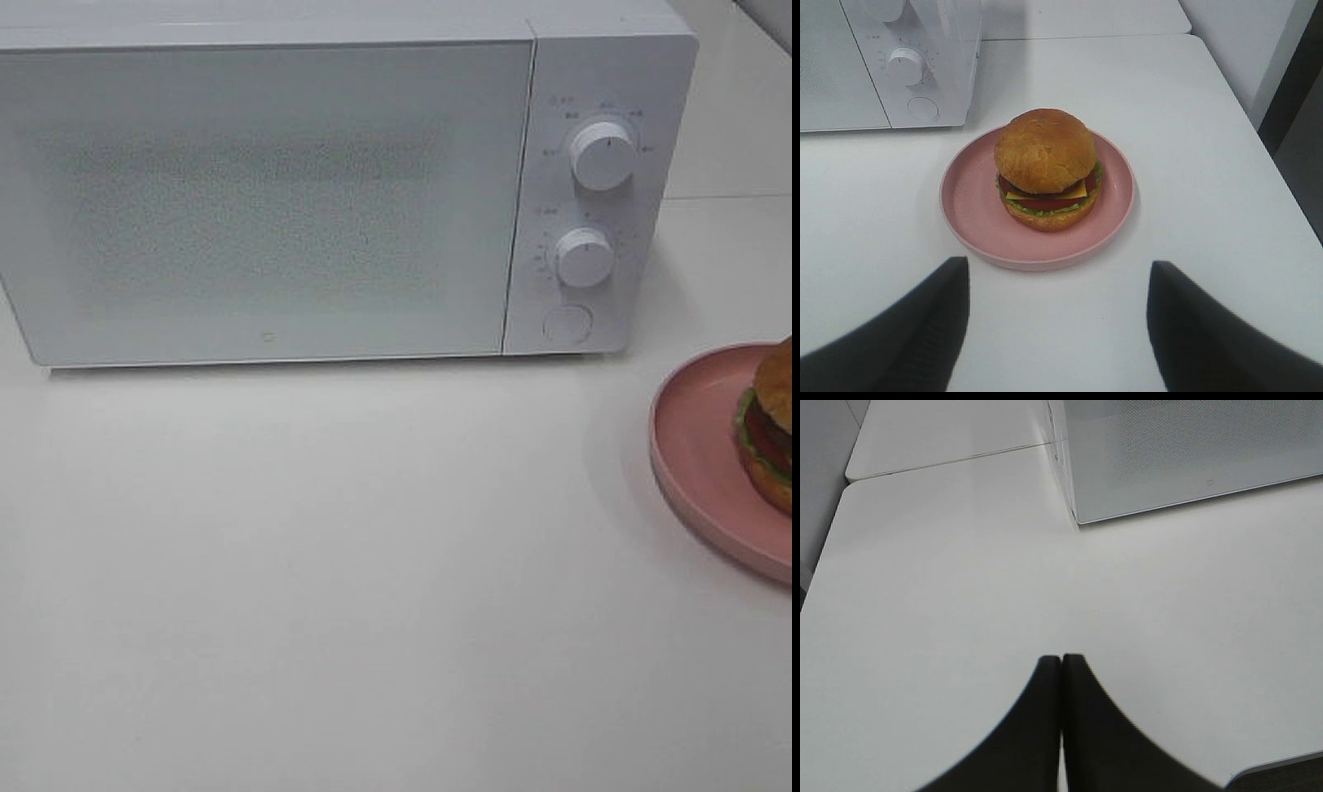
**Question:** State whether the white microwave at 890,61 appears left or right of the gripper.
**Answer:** left

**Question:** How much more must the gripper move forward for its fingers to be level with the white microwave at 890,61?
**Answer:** About 32.1 centimeters.

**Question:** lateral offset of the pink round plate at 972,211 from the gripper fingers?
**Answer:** Estimate: 7.0 centimeters to the left.

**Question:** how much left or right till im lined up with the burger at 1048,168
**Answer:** Probably 0.7 centimeters to the left.

